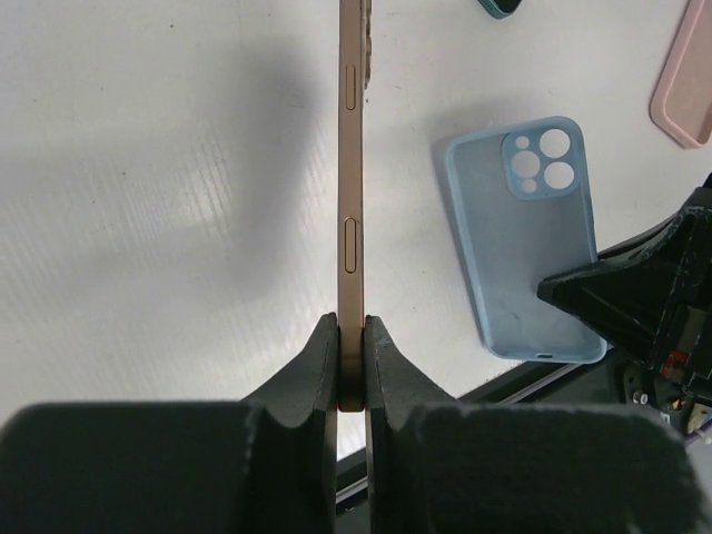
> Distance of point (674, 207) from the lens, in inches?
Approx. 16.1 inches
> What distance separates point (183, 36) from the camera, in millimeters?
Approx. 221 millimeters
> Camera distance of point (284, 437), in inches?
Approx. 1.7 inches
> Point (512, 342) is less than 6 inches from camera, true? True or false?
False
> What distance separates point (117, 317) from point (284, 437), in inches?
Approx. 8.6 inches
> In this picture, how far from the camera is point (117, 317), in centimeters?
Approx. 22.6 centimeters
